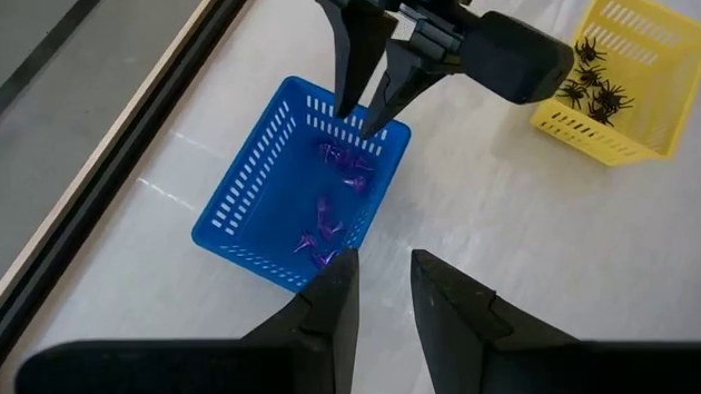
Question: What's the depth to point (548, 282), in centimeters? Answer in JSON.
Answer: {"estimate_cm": 31.3}

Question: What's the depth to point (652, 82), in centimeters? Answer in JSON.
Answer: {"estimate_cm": 36.0}

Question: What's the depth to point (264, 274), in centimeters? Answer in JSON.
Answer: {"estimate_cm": 25.3}

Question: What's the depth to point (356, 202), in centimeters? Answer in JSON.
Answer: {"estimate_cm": 32.6}

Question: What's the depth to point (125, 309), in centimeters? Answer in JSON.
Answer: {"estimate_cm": 29.8}

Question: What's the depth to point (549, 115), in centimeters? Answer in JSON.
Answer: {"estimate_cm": 32.2}

